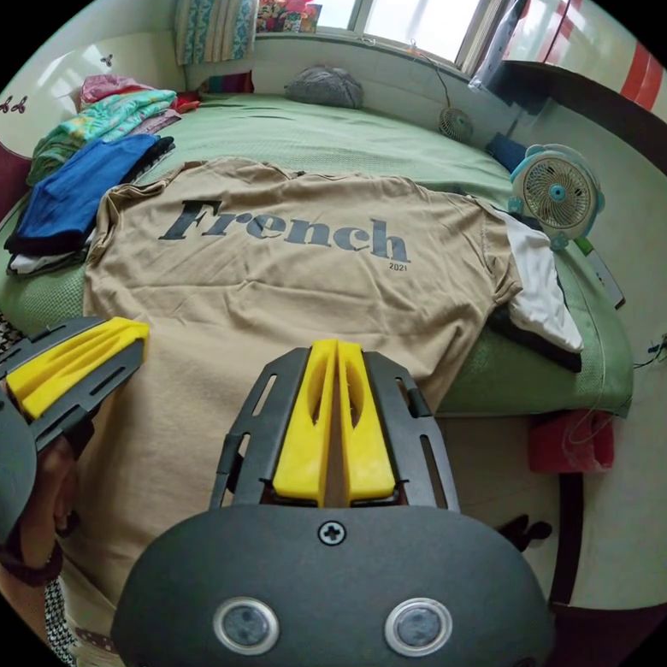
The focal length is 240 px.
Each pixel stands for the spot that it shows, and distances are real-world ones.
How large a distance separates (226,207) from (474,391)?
453mm

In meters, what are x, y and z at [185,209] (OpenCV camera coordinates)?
(-0.239, -0.202, 0.316)

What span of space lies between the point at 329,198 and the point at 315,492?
1.356 feet

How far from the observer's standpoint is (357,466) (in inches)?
2.42

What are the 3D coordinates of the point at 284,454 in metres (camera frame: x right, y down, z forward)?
(-0.015, 0.036, 0.066)

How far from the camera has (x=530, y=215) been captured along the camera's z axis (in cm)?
51.1

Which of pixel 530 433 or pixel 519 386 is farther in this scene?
pixel 530 433

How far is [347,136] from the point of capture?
611mm

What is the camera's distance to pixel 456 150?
0.830m

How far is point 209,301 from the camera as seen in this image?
0.827 feet

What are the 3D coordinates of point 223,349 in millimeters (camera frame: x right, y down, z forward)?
(-111, 15, 225)

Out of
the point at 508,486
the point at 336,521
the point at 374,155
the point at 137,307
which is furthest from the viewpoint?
the point at 508,486

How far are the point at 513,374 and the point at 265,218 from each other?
431mm

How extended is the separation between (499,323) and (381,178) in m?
0.344

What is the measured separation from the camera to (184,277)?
26.3cm

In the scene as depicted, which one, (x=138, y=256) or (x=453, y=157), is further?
(x=453, y=157)

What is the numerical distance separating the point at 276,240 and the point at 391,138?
2.587 ft

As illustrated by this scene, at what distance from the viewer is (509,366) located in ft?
0.923

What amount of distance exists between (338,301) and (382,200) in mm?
253

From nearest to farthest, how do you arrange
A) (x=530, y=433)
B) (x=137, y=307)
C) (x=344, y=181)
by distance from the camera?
(x=137, y=307) < (x=344, y=181) < (x=530, y=433)

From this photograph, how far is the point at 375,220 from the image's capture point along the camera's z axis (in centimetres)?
36.2

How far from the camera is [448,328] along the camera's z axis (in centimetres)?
27.0
